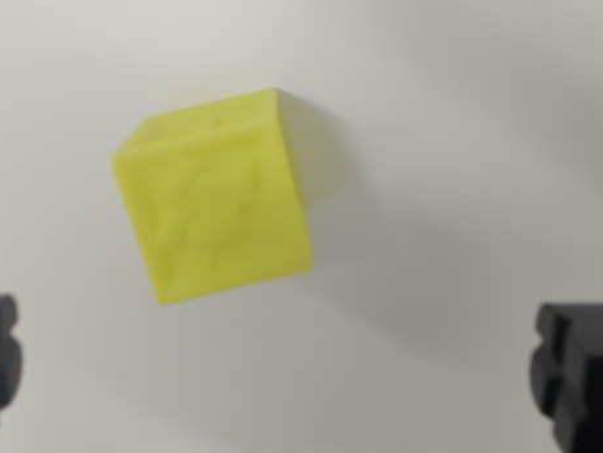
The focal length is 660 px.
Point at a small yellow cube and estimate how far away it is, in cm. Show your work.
Position in the image: (204, 174)
Edges: (130, 217), (293, 178)
Apparent size = sqrt((293 - 130)^2 + (217 - 178)^2) = 168 px
Real size ≈ 5.3 cm
Distance = focal length * real size / apparent size = 660 * 5.3 / 168 = 20.8 cm
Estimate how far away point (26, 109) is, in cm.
24.9
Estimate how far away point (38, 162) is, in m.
0.254
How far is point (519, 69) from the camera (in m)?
0.249
